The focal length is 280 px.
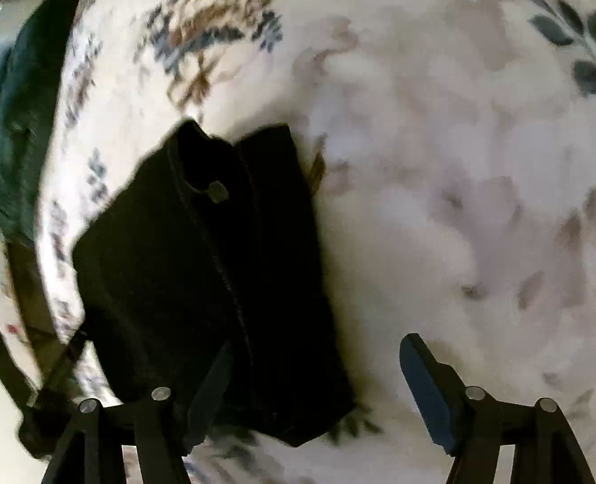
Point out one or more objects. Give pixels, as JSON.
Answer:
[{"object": "button", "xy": [218, 192]}]

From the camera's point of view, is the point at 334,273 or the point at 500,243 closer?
the point at 500,243

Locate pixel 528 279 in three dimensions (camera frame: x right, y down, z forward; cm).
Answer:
(11.9, 1.7, 10.6)

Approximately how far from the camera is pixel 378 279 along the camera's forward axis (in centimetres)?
14.3

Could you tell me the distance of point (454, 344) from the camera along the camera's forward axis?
0.421 ft

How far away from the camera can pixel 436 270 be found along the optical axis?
0.422 ft

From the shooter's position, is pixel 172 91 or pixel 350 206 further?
pixel 172 91

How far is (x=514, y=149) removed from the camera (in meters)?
0.101

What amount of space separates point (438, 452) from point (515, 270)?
0.145 m

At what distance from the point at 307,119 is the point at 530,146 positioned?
0.123 metres

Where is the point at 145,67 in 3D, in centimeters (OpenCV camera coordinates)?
(-16.0, -18.3, 21.1)

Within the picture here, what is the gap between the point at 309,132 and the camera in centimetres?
14.8

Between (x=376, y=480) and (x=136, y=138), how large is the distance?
38.8 cm

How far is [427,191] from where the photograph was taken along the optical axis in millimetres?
125

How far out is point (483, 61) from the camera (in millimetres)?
98

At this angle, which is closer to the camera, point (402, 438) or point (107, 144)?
point (402, 438)

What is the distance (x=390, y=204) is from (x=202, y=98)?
6.15 inches

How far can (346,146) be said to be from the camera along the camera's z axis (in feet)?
0.458
